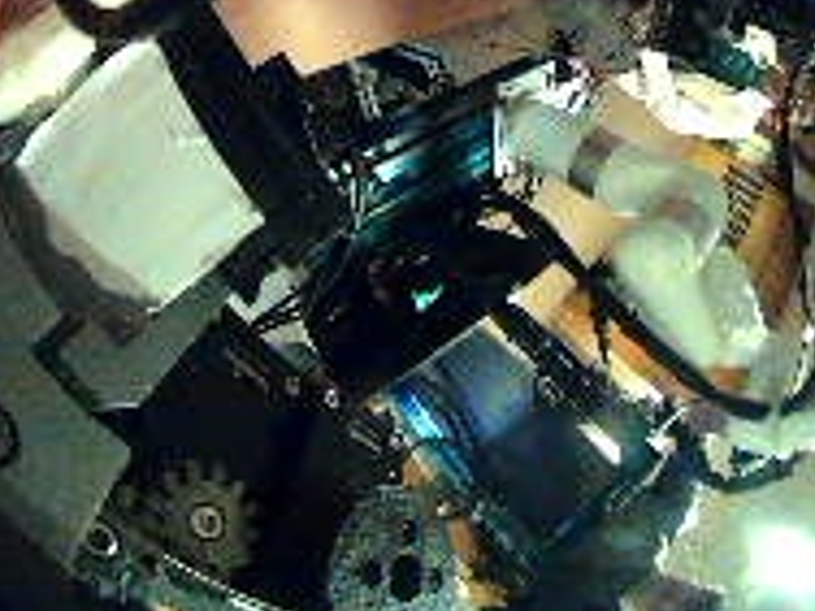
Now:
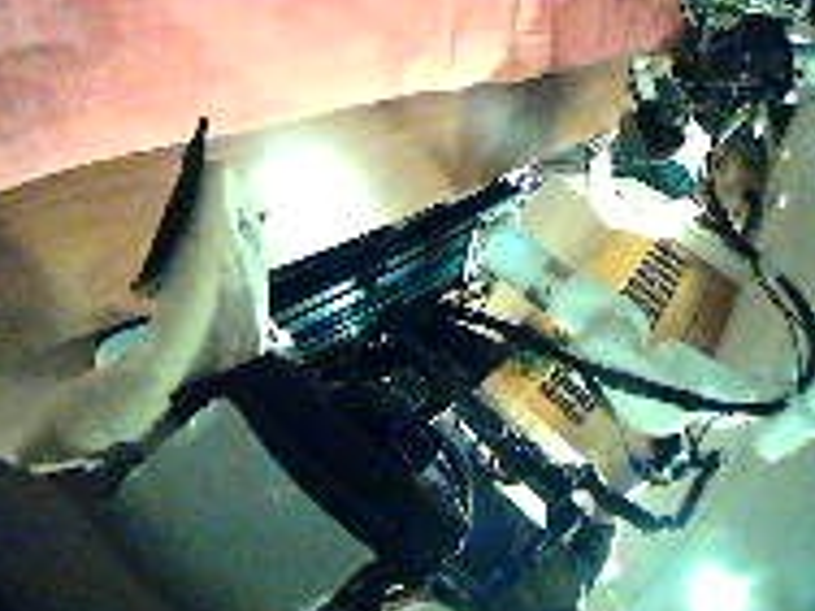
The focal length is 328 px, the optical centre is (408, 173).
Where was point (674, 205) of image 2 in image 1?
[741, 98]
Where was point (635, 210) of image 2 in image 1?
[700, 108]
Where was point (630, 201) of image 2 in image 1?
[694, 99]
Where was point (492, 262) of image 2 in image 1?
[524, 150]
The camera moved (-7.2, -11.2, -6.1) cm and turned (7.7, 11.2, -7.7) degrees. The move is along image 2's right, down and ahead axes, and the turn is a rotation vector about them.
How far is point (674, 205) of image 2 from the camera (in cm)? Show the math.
Same point in image 1: (741, 98)
Lens distortion: too large to triangulate
Depth ~ 102.3 cm
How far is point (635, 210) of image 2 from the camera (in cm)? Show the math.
Same point in image 1: (700, 108)
Lens distortion: too large to triangulate
Depth ~ 110.9 cm
